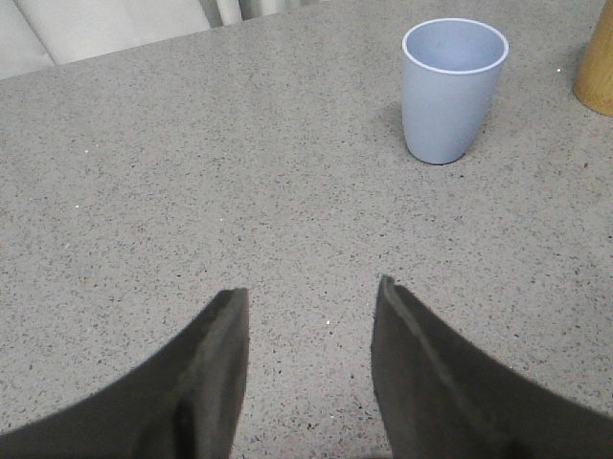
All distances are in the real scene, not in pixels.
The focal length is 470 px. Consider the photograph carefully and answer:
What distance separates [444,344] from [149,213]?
1.212ft

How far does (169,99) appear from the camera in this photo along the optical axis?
1.714 ft

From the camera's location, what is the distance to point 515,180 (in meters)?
0.408

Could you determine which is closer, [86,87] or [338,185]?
[338,185]

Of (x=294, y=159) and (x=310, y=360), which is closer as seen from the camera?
(x=310, y=360)

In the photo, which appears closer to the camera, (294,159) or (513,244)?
(513,244)

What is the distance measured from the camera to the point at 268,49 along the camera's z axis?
57.6 cm

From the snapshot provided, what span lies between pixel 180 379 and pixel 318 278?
28.7cm

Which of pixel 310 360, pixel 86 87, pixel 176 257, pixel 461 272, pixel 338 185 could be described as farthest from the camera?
pixel 86 87

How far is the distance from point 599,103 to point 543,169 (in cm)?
10.3

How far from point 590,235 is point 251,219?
10.59 inches

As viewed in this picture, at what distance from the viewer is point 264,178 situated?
0.433m

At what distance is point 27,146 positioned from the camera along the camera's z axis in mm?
488

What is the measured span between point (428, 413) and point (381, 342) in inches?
1.15

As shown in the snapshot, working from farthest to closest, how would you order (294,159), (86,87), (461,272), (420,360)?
(86,87) > (294,159) > (461,272) > (420,360)

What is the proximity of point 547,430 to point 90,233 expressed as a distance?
40.7cm

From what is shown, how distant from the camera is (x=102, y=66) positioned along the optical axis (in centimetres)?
57.6

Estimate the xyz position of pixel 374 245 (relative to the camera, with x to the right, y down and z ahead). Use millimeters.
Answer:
(54, 30, 375)

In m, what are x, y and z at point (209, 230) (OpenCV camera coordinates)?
(-0.083, 0.019, 0.398)

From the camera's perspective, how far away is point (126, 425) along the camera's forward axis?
62mm

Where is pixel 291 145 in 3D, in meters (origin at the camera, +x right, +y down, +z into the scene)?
(-0.015, -0.061, 0.459)

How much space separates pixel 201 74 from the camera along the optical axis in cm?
55.1

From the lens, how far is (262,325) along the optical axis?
338 millimetres
